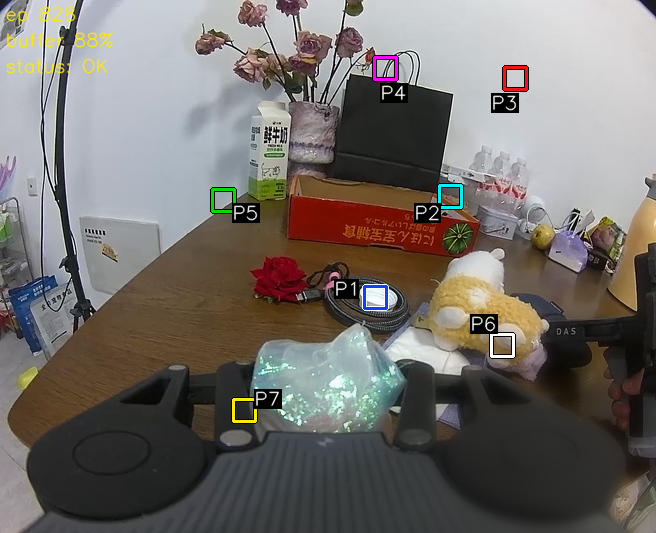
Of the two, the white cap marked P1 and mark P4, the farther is mark P4.
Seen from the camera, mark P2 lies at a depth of 71.2 centimeters.
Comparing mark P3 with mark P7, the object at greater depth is mark P3.
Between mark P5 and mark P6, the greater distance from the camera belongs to mark P5.
